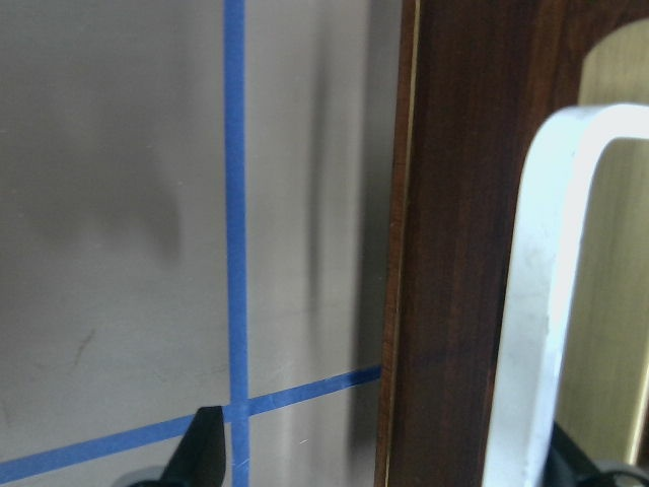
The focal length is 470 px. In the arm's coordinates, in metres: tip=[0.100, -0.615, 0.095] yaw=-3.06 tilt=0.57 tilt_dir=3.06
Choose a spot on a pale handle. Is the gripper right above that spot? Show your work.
Pale handle: at (527, 305)
Where the gripper would land: (249, 325)
Error right in the picture ≈ 0.015 m
Error up in the picture ≈ 0.049 m
Picture right, in the arm's axes = (cos(yaw), sin(yaw)) = (cos(-3.06), sin(-3.06)) = (-0.997, -0.082)
Picture up, in the arm's axes = (-sin(yaw), cos(yaw)) = (0.082, -0.997)
Move = error right × picture right + error up × picture up = 0.015 × (-0.997, -0.082) + 0.049 × (0.082, -0.997) = (-0.011, -0.050) m
New position = tip + move = (0.100, -0.615) + (-0.011, -0.050) = (0.089, -0.665) m
Distance to move = √((-0.011)² + (-0.050)²) = 0.051 m
Lined up (within 0.02 m)? 0.051 ≥ 0.02, so no
